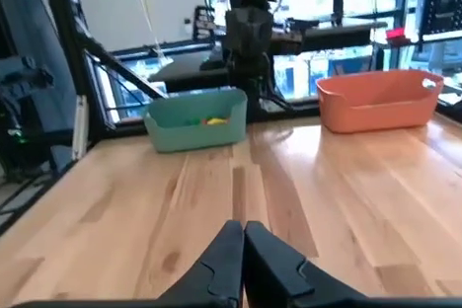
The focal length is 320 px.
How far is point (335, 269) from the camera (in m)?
0.30
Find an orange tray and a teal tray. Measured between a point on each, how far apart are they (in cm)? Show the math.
Orange tray: pixel (358, 93), depth ≈ 67.0 cm
Teal tray: pixel (174, 114), depth ≈ 69.8 cm
Offset across the image ≈ 39.0 cm
Depth offset = 69.8 - 67.0 = 2.8 cm
Total distance = √(offset across the image² + depth offset²) = √(39.0² + 2.8²) = 39.1 cm
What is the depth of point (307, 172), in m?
0.48
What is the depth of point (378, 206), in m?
0.38
